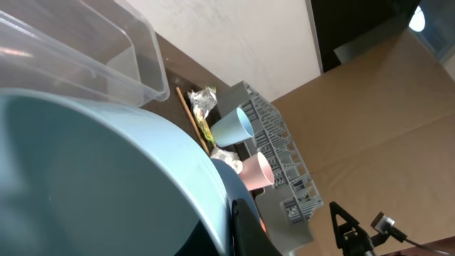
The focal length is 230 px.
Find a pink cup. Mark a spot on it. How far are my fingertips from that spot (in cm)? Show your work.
Where the fingertips would meet: pixel (226, 209), depth ≈ 9.5 cm
Pink cup: pixel (257, 174), depth ≈ 48.3 cm
Ahead = object depth - fingertip depth = 48.3 - 9.5 = 38.8 cm
Right of the fingertips ≈ 5.9 cm
Down from the fingertips ≈ 6.3 cm
Distance = √(ahead² + right² + down²) = √(38.8² + 5.9² + 6.3²) = 39.7 cm
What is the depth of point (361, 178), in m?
1.01
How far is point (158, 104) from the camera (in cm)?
41.3
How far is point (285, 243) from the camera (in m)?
0.57
